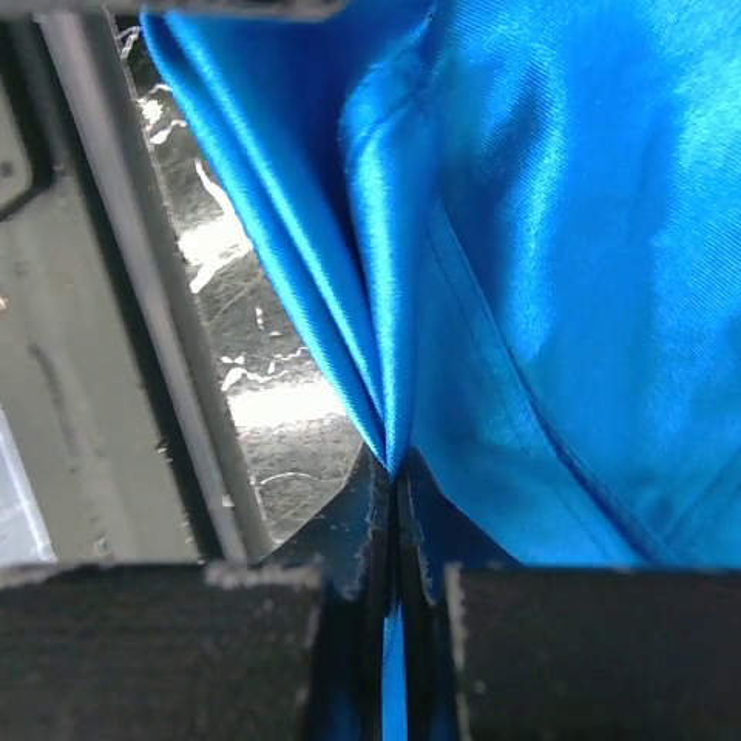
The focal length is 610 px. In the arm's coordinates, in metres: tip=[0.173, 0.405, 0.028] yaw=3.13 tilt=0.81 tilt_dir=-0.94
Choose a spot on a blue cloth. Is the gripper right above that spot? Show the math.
Blue cloth: pixel (571, 240)
Where the gripper would land: (431, 433)
Offset right in the picture ≈ 0.036 m
Offset up in the picture ≈ 0.051 m
Picture right, in the arm's axes = (cos(yaw), sin(yaw)) = (cos(3.13), sin(3.13)) = (-1.000, 0.012)
Picture up, in the arm's axes = (-sin(yaw), cos(yaw)) = (-0.012, -1.000)
Move = offset right × picture right + offset up × picture up = 0.036 × (-1.000, 0.012) + 0.051 × (-0.012, -1.000) = (-0.037, -0.051) m
Goal = tip + move = (0.173, 0.405) + (-0.037, -0.051) = (0.136, 0.354) m
Length of the move = √((-0.037)² + (-0.051)²) = 0.063 m
Lined up (within 0.02 m)? 0.063 ≥ 0.02, so no
